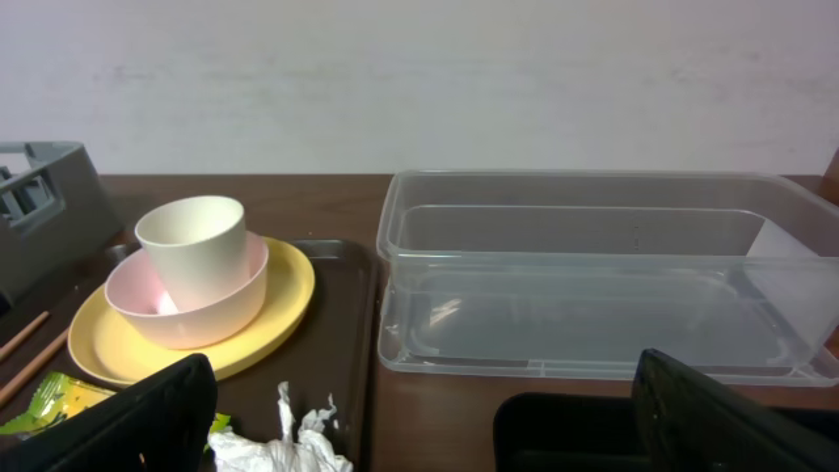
The cup has a width of 2.6 in.
The distance between the camera and the wooden chopstick at (28, 332) comes out to 13.3 in.
